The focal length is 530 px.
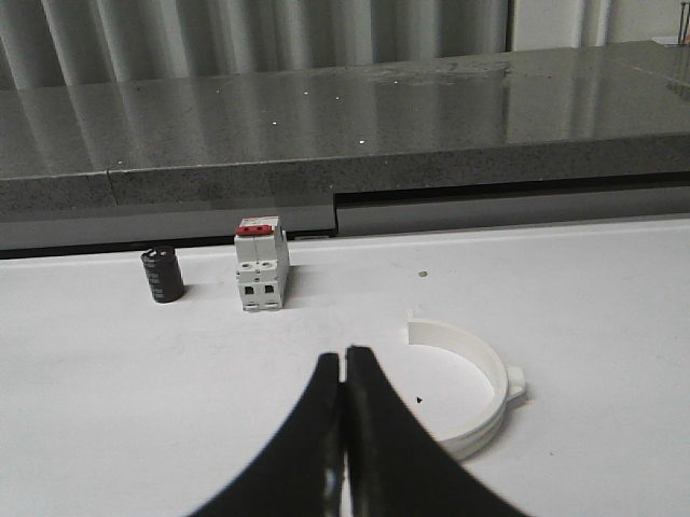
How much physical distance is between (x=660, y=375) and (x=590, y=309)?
0.083 meters

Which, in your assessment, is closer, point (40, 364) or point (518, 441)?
point (518, 441)

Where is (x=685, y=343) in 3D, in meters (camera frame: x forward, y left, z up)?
(0.393, -0.252, -0.071)

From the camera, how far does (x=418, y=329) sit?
16.10 inches

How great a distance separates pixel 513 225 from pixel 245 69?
2.391 ft

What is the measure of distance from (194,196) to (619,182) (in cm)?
45.0

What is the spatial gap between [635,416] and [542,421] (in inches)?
2.25

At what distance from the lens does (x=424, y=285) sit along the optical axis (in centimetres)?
49.0

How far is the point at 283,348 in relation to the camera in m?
0.424

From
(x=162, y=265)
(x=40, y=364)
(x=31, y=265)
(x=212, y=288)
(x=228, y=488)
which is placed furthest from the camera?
(x=31, y=265)

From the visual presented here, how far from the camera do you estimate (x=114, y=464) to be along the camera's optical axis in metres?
0.333

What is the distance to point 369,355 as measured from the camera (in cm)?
10.7

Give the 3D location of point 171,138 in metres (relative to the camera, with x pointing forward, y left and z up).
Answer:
(0.656, 0.208, 0.133)

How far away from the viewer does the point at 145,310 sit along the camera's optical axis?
48.9 centimetres

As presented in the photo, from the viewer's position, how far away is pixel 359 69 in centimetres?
104.0

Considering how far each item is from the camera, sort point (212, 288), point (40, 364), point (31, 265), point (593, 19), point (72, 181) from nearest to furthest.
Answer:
1. point (40, 364)
2. point (212, 288)
3. point (72, 181)
4. point (31, 265)
5. point (593, 19)

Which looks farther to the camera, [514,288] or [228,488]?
[514,288]

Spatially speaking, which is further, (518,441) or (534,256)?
(534,256)

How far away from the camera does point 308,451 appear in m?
0.075

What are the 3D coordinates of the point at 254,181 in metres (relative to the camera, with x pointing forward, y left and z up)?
(0.551, 0.090, 0.067)

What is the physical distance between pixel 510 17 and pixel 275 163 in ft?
2.506

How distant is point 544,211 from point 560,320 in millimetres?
181

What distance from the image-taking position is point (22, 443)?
0.355 metres
